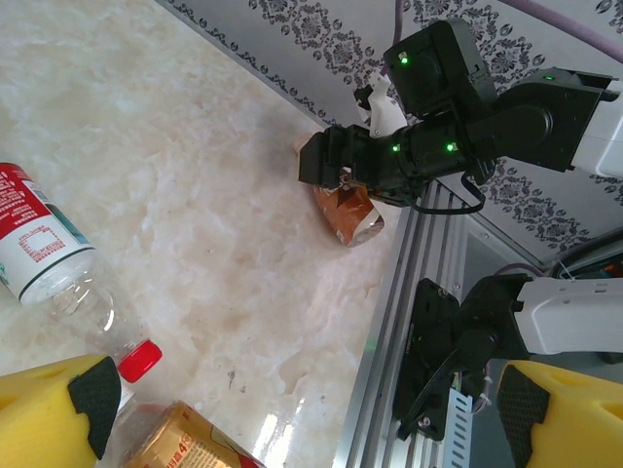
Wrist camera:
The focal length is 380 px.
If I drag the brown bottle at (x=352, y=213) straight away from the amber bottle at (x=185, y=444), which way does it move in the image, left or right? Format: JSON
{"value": "right"}
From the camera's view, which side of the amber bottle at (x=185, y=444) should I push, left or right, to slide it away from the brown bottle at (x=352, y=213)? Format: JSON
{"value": "right"}
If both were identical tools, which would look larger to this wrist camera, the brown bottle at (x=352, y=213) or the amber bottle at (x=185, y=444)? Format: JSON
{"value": "the amber bottle"}
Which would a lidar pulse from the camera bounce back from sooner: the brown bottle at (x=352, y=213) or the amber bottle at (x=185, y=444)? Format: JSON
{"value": "the amber bottle"}
